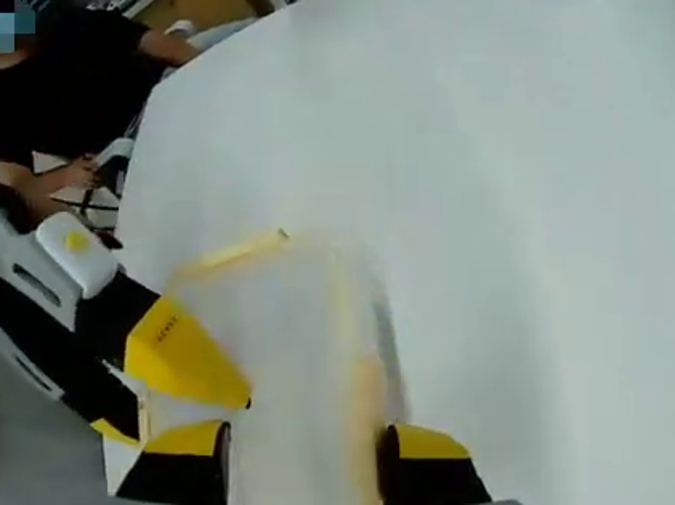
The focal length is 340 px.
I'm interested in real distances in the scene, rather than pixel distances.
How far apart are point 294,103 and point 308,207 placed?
0.12 m

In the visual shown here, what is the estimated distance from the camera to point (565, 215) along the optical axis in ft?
0.56

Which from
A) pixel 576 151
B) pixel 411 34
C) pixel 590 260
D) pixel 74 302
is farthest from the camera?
pixel 411 34

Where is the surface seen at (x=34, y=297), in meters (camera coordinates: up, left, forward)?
(-0.014, 0.099, 0.078)

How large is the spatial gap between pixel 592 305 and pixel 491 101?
0.512ft

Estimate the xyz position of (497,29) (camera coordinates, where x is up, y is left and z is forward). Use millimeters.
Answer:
(206, -155, 238)

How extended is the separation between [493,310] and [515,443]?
74 millimetres

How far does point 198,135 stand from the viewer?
1.058ft

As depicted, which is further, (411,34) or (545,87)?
(411,34)

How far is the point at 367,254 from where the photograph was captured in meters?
0.21

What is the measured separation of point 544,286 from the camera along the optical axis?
0.16 m

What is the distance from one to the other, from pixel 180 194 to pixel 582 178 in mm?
331

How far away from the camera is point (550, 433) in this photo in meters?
0.13

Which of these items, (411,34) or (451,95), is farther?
(411,34)

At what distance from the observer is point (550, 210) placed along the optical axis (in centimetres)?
17.4

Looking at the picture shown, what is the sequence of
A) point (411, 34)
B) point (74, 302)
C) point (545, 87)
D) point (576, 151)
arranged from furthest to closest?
point (411, 34)
point (545, 87)
point (576, 151)
point (74, 302)

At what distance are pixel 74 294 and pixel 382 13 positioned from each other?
1.229 feet

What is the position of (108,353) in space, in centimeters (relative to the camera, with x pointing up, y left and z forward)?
(-3.2, 7.2, 8.5)

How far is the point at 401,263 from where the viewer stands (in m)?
0.20

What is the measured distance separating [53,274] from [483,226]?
0.21 metres

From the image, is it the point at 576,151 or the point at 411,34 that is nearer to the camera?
the point at 576,151

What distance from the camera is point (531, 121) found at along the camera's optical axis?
0.20 m

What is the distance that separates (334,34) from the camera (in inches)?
12.20
